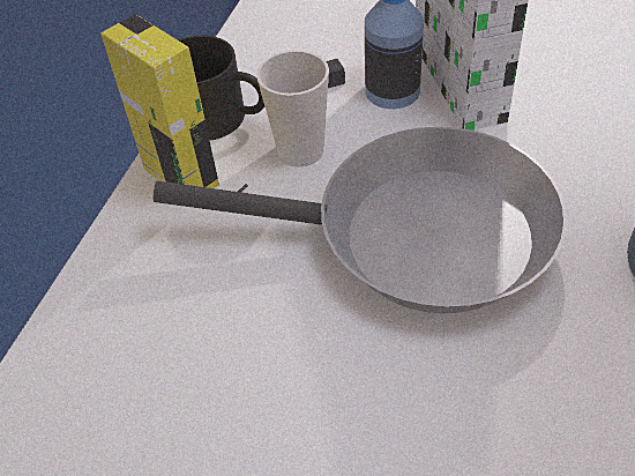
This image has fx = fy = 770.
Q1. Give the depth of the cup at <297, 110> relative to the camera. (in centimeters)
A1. 80.5

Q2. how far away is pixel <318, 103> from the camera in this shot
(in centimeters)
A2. 81.2

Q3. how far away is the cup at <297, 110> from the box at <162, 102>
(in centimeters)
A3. 14.2

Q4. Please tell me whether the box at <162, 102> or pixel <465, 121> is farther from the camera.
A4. pixel <465, 121>

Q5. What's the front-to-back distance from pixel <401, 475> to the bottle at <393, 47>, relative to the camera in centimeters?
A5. 23.4

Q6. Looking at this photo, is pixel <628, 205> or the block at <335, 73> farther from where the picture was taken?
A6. block at <335, 73>

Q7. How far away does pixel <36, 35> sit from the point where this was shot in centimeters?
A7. 219.9

